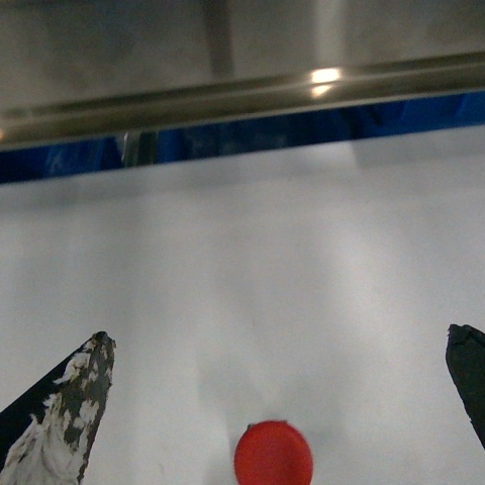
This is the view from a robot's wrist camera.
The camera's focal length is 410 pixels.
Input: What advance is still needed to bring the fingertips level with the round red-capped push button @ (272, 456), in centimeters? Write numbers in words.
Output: four centimetres
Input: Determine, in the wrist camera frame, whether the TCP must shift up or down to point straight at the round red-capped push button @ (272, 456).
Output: down
